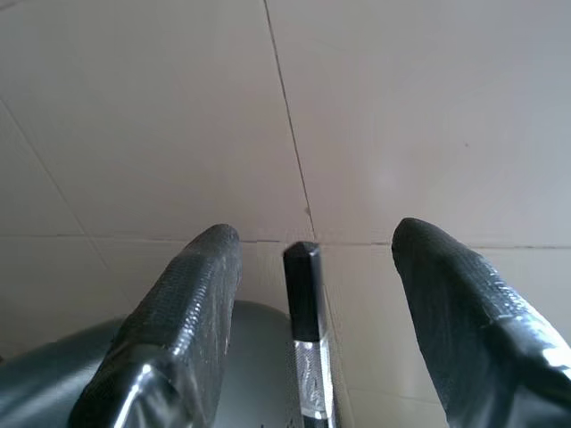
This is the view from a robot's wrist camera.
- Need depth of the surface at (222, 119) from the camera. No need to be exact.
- Approximately 264 mm.
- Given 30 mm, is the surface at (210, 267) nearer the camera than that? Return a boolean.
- false
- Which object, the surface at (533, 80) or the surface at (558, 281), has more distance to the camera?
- The surface at (558, 281) is the more distant one.
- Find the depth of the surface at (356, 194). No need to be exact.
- 280 mm or so.
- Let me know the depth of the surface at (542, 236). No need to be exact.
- That's 258 mm.
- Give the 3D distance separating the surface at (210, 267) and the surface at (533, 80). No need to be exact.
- Roughly 218 mm in a straight line.
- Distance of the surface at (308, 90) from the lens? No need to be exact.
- The surface at (308, 90) sits about 241 mm away.
